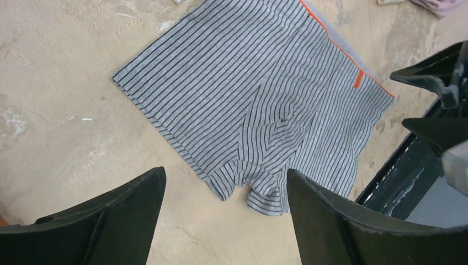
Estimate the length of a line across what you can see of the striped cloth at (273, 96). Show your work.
Actual size: about 27.4 cm
Edges: (192, 168), (339, 38)
Apparent size = sqrt((339 - 192)^2 + (168 - 38)^2) = 196 px
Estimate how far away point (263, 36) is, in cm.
29.8
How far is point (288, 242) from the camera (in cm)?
36.9
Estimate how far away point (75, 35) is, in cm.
22.9
